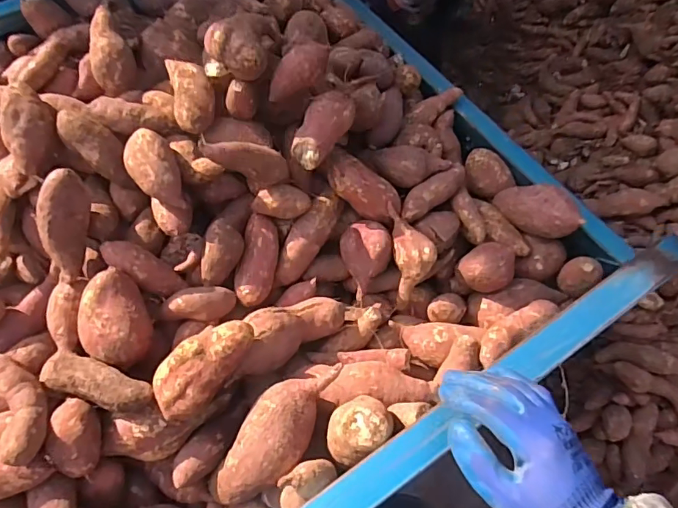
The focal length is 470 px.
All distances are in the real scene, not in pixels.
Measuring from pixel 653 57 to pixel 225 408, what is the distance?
1607 mm

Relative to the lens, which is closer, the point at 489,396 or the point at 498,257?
the point at 489,396

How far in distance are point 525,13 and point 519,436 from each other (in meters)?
2.08

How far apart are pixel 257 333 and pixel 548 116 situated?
1485 mm

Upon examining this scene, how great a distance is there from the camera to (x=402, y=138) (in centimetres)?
81.5

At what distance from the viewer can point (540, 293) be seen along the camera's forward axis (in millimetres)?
745

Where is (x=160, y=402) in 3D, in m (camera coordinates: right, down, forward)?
(-0.207, 0.172, 0.546)

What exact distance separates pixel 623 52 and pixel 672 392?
110.1cm

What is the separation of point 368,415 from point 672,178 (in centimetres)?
111.6

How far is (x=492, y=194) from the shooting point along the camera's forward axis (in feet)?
2.64

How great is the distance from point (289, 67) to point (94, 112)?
280 mm

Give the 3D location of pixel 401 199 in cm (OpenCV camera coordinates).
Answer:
(10.0, -8.8, 75.6)

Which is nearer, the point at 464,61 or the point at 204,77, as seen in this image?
the point at 204,77

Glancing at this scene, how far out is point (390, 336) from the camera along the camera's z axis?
715 millimetres

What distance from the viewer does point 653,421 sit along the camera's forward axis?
1.16 meters

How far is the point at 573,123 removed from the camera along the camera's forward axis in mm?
1451

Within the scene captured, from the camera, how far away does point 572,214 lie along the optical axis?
69.0 cm

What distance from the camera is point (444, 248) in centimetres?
74.8

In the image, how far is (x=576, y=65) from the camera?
64.66 inches

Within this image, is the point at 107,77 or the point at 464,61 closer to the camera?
the point at 107,77

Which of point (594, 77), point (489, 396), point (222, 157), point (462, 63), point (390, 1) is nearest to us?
point (489, 396)

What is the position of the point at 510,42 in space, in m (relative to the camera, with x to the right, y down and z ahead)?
(0.719, -0.889, 1.980)

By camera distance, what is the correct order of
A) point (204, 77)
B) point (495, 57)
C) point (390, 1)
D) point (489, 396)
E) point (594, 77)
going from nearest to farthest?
point (489, 396)
point (204, 77)
point (390, 1)
point (594, 77)
point (495, 57)
